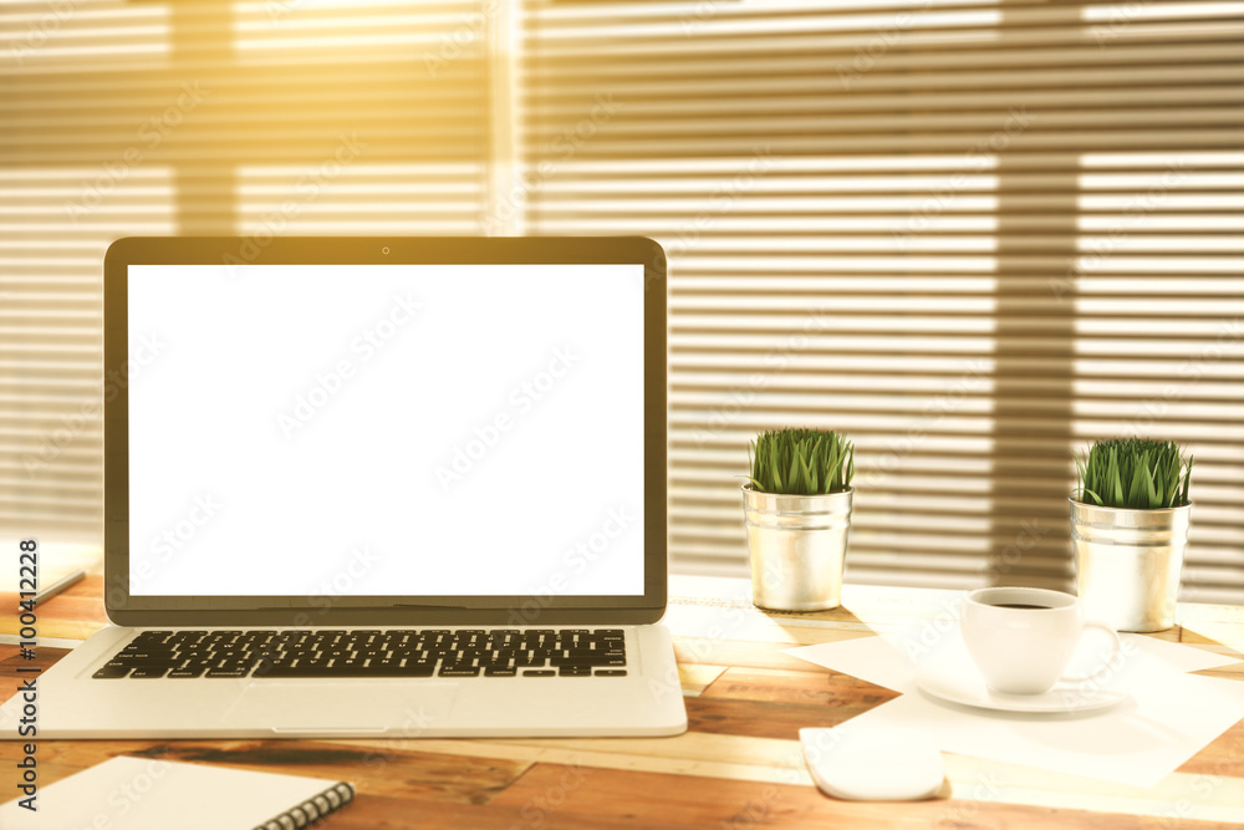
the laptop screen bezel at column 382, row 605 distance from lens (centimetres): 87.6
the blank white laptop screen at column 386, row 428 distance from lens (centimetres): 89.2
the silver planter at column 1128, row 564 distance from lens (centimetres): 90.9
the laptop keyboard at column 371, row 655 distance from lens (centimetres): 82.0
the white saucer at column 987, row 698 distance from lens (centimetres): 77.3
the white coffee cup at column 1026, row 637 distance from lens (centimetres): 76.3
